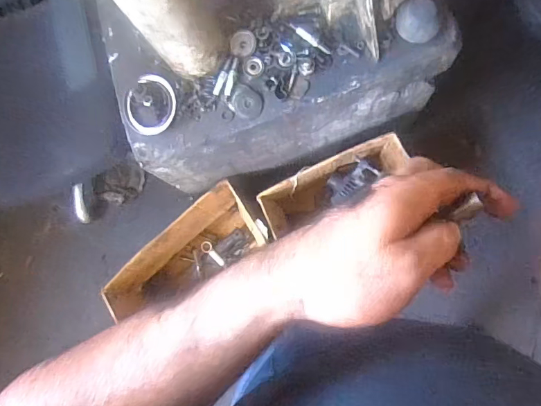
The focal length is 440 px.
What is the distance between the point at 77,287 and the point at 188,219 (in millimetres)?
831

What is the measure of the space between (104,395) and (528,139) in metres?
1.34

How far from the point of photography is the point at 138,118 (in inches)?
30.86

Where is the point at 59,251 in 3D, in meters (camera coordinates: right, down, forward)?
(-0.755, 0.175, 1.587)

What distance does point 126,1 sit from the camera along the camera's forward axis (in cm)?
53.2

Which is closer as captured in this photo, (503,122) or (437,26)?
(437,26)

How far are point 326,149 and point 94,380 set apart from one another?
37.52 inches

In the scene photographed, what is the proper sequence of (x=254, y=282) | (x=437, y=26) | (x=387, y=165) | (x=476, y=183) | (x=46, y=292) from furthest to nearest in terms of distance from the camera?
(x=46, y=292)
(x=387, y=165)
(x=437, y=26)
(x=476, y=183)
(x=254, y=282)

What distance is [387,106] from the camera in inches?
37.36

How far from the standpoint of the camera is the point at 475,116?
1.30 m

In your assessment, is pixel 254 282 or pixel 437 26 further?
pixel 437 26

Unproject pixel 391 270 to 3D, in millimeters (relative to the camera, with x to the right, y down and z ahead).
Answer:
(57, 32, 209)

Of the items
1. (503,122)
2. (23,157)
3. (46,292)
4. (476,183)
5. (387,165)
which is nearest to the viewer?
(476,183)

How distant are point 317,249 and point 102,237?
4.740ft

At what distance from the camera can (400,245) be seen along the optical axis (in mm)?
211

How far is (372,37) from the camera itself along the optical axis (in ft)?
2.36

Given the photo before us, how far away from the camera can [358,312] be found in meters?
0.21

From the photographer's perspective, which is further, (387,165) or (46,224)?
(46,224)

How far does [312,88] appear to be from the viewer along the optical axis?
76.3 centimetres

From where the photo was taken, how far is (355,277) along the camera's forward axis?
210mm

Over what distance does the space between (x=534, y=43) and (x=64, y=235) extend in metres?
1.60

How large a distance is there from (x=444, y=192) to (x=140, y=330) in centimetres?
18.5

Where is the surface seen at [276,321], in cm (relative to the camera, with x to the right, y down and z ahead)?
(0.3, 6.0, 22.4)
